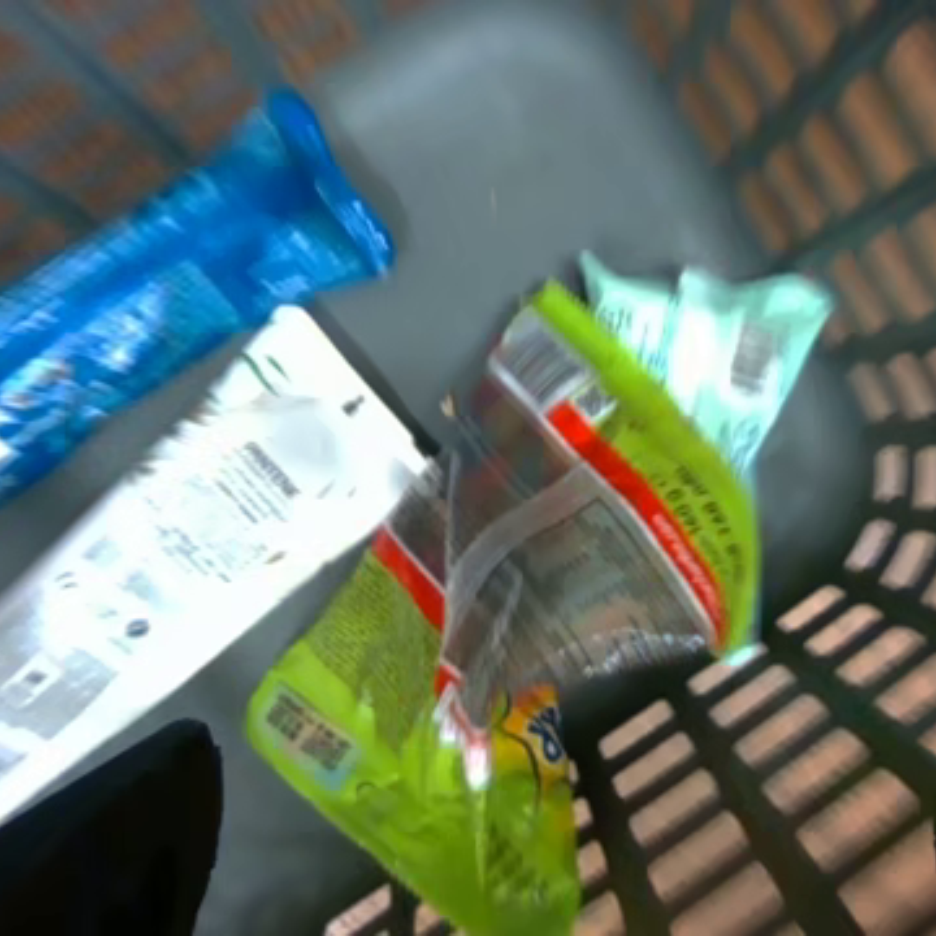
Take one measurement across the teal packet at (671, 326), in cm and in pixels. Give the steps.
Actual span ≈ 7.4 cm
Edge pixels: (585, 284), (791, 385)
Apparent span = √((791 − 585)² + (385 − 284)²) = 229 px
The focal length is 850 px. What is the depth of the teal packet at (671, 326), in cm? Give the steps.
Distance from the camera = focal length × actual span ÷ apparent span = 850 × 7.4 ÷ 229 = 27.5 cm
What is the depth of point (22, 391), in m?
0.250
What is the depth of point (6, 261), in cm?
25.9
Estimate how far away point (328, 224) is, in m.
0.267
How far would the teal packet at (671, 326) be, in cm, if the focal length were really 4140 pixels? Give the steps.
Distance from the camera = focal length × actual span ÷ apparent span = 4140 × 7.4 ÷ 229 = 133.8 cm
